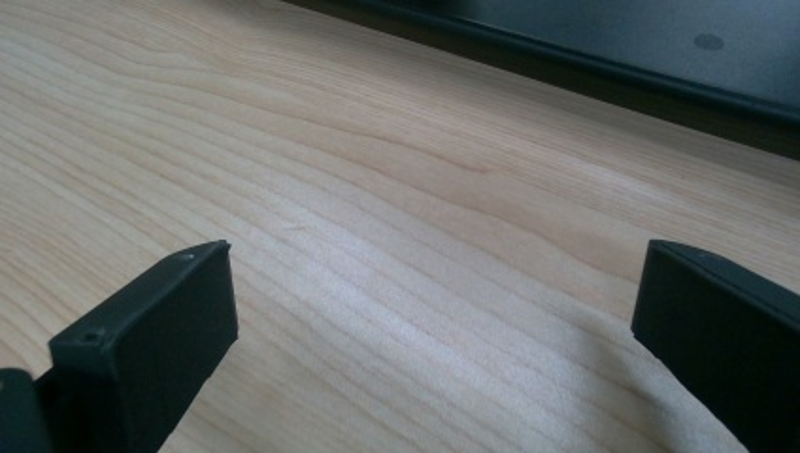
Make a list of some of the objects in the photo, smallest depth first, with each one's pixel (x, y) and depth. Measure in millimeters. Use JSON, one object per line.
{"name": "black flat plastic object", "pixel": [123, 376], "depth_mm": 65}
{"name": "black flat plastic object", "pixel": [731, 335], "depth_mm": 78}
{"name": "black flat plastic object", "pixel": [725, 68], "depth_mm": 139}

